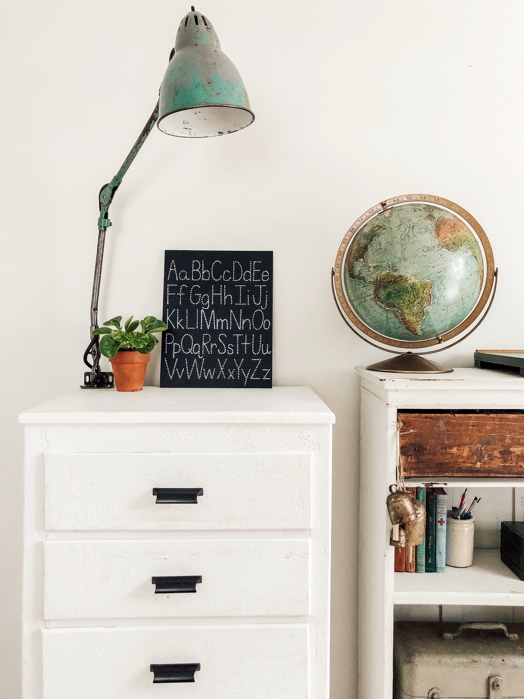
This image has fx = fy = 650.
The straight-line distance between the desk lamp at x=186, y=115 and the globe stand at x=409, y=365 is 0.73 m.
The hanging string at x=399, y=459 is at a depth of 1.34 m.
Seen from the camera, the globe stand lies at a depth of 1.45 m.
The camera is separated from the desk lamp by 1.43 m.
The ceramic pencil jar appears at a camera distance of 1.48 m.
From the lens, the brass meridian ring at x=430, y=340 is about 1.53 m away.
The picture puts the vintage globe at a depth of 1.37 m.
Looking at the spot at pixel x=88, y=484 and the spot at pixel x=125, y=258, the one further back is the spot at pixel x=125, y=258.
